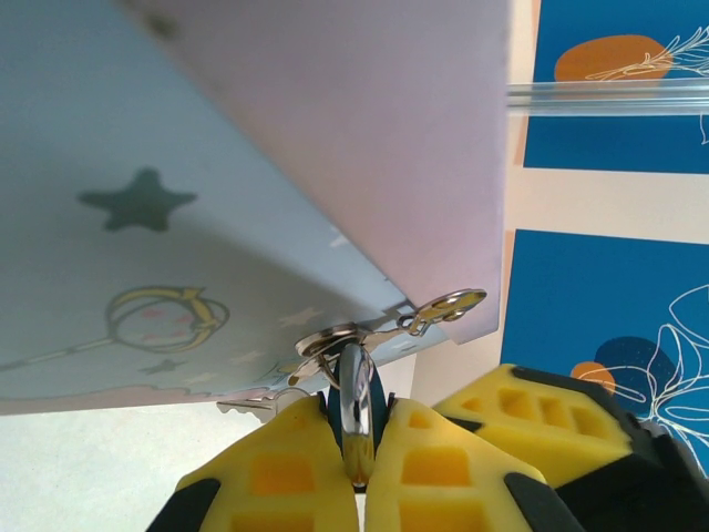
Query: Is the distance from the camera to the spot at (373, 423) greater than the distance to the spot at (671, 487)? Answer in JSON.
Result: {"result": false}
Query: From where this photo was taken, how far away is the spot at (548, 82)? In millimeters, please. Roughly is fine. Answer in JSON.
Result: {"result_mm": 734}
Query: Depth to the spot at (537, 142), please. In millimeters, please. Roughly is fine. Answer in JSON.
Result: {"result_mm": 753}
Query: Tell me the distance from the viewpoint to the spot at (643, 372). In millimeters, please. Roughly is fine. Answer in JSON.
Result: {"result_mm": 630}
